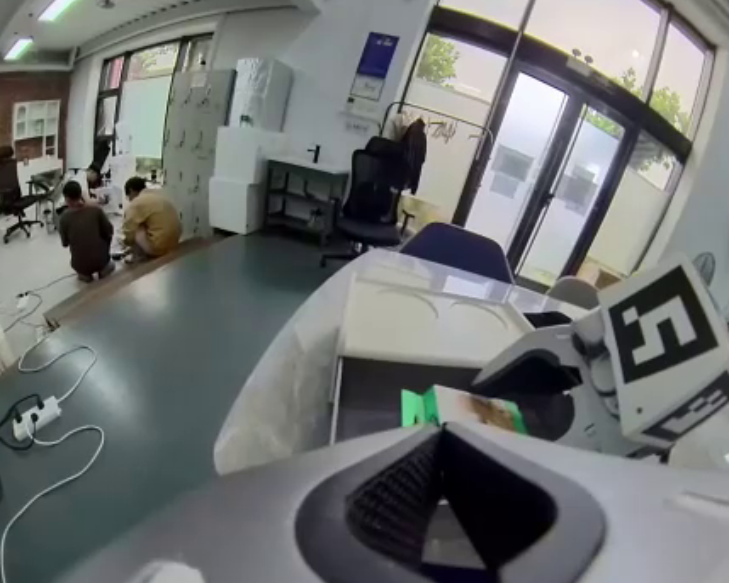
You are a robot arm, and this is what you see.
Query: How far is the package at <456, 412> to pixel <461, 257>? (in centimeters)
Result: 66.1cm
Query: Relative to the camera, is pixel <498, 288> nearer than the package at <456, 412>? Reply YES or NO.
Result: NO
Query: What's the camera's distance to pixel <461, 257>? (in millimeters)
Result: 765mm
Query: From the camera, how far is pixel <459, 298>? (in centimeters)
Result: 33.6cm
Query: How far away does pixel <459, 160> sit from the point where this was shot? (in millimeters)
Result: 2365mm
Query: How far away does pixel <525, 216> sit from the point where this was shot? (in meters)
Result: 2.450m
